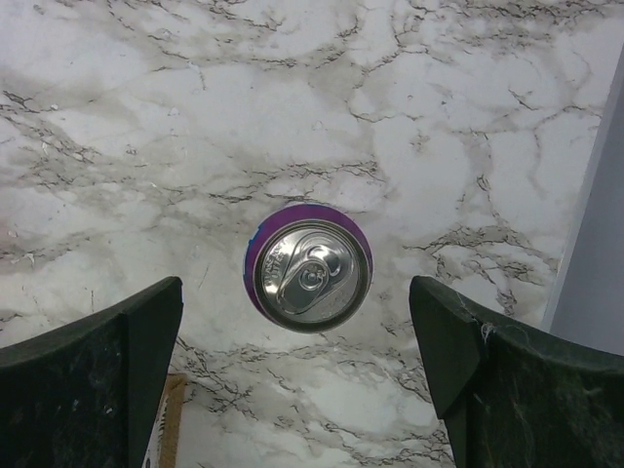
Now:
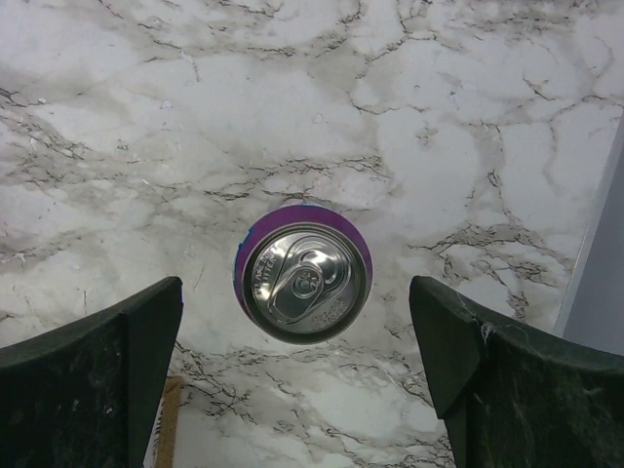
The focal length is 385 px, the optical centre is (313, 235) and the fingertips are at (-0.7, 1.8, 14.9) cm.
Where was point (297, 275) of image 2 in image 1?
[304, 268]
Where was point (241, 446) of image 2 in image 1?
[242, 441]
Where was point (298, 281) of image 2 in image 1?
[305, 274]
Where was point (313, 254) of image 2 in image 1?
[319, 249]
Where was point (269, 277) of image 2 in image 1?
[278, 270]
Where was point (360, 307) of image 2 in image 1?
[361, 301]
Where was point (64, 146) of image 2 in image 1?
[75, 151]
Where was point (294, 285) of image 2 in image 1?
[302, 277]
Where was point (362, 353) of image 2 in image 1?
[359, 349]
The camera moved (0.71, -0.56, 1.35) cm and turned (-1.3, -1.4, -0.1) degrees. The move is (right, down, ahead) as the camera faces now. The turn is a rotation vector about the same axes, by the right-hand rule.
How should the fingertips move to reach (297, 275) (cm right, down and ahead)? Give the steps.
Match in image 1: (304, 268)
Lens distortion: small
With the camera's turn undone = (304, 268) rotated by (1.3, 1.4, 0.1) degrees = (313, 259)
Parallax in x = 313 - 297 = 16 px
Pixels from centre = 313 - 313 = 0 px
Depth = (focal length * move right - pixels from centre * move ahead) / parallax = (385 * 0.71 - 0 * 1.35) / 16 = (273.35 - 0) / 16 = 273.35 / 16 = 17.1 cm
Right of the camera = (x - centre x) * depth / focal length = (297 - 313) * 17.1 / 385 = -0.7 cm
Down from the camera = (y - centre y) * depth / focal length = (275 - 235) * 17.1 / 385 = 1.8 cm
From the fingertips = (right, down, depth) - fingertips = (-0.7, 1.8, 17.1) - (-0.7, 1.8, 14.9) = (0.0, 0.0, 2.2) cm
Is that point where the fingertips would close? maybe
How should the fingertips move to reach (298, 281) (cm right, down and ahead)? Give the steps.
Match in image 1: (305, 274)
Lens distortion: small
With the camera's turn undone = (305, 274) rotated by (1.3, 1.4, 0.1) degrees = (314, 265)
Parallax in x = 314 - 298 = 16 px
Pixels from centre = 314 - 313 = 1 px
Depth = (focal length * move right - pixels from centre * move ahead) / parallax = (385 * 0.71 - 1 * 1.35) / 16 = (273.35 - 1.35) / 16 = 272 / 16 = 17.0 cm
Right of the camera = (x - centre x) * depth / focal length = (298 - 313) * 17.0 / 385 = -0.7 cm
Down from the camera = (y - centre y) * depth / focal length = (281 - 235) * 17.0 / 385 = 2.0 cm
From the fingertips = (right, down, depth) - fingertips = (-0.7, 2.0, 17.0) - (-0.7, 1.8, 14.9) = (0.0, 0.2, 2.1) cm
Is that point where the fingertips would close? maybe
